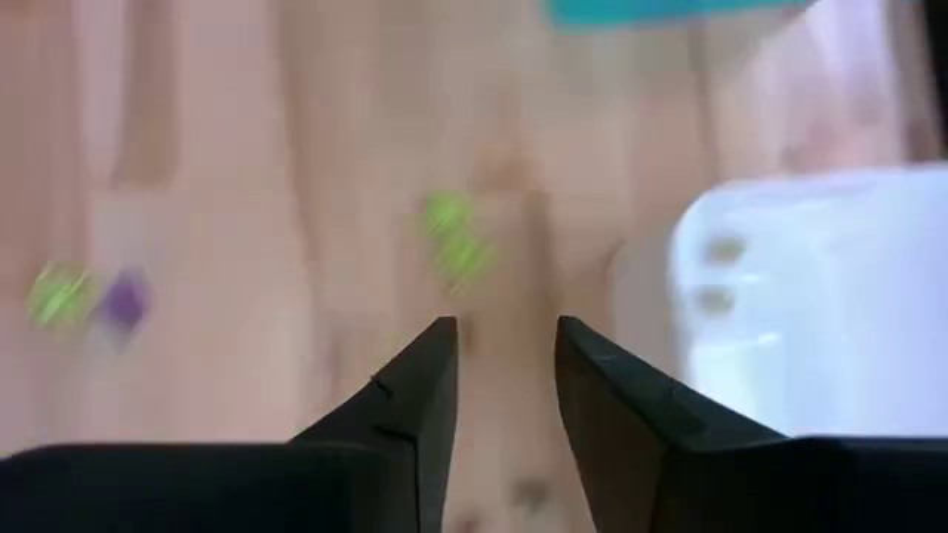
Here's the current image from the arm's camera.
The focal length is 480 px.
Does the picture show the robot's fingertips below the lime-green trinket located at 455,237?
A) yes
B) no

A

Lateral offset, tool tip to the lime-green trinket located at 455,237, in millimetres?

left by 18 mm

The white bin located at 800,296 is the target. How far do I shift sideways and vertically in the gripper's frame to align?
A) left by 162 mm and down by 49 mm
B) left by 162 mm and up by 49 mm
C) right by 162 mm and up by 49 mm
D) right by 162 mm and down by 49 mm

D

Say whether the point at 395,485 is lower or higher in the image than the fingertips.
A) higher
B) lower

B

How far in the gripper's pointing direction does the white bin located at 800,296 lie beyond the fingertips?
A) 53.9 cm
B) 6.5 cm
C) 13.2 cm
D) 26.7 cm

C

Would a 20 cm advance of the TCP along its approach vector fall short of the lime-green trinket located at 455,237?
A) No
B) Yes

A

